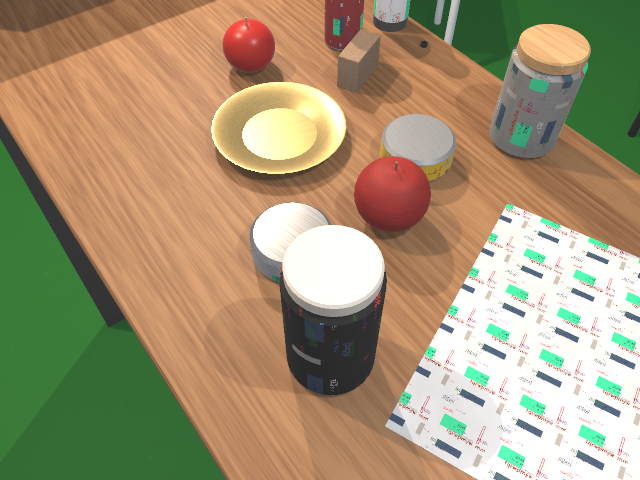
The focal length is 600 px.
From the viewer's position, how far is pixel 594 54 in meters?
2.36

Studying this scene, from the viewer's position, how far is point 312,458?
0.50 meters

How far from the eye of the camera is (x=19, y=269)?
5.714 ft

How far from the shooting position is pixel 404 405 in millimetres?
530

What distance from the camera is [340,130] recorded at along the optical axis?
72.0cm

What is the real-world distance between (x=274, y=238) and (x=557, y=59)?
1.118 feet

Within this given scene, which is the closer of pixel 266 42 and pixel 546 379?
pixel 546 379

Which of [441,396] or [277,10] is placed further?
[277,10]

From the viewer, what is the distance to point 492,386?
54.0 centimetres

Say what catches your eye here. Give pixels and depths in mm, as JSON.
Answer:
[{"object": "can", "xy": [420, 143], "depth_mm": 680}]

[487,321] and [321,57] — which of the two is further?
[321,57]

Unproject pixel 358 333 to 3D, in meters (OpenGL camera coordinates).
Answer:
(0.029, -0.070, -0.449)

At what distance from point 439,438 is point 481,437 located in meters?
0.04

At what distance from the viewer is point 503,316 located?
584mm

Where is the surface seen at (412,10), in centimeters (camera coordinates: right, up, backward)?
(39.3, 97.5, -254.8)

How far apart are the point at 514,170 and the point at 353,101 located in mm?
222

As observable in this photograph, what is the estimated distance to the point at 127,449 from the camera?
4.685 ft

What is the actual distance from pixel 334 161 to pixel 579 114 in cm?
174.0
